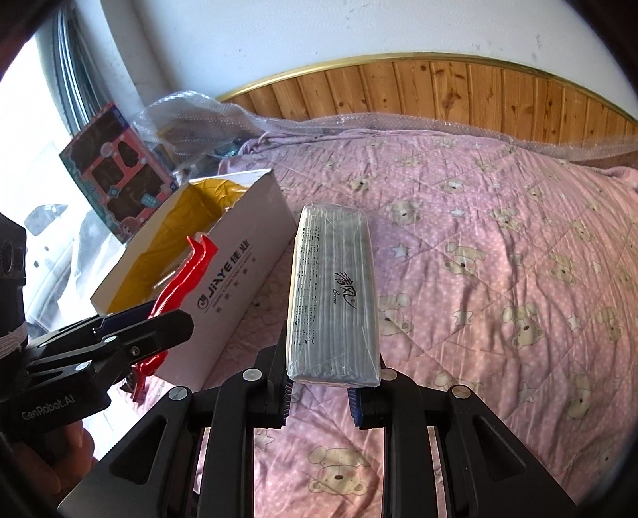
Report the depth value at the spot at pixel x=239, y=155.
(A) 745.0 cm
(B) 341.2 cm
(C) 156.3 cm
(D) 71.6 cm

(D) 71.6 cm

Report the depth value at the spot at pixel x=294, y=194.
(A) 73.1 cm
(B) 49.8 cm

(B) 49.8 cm

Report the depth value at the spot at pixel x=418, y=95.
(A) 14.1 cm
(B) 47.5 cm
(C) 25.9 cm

(B) 47.5 cm

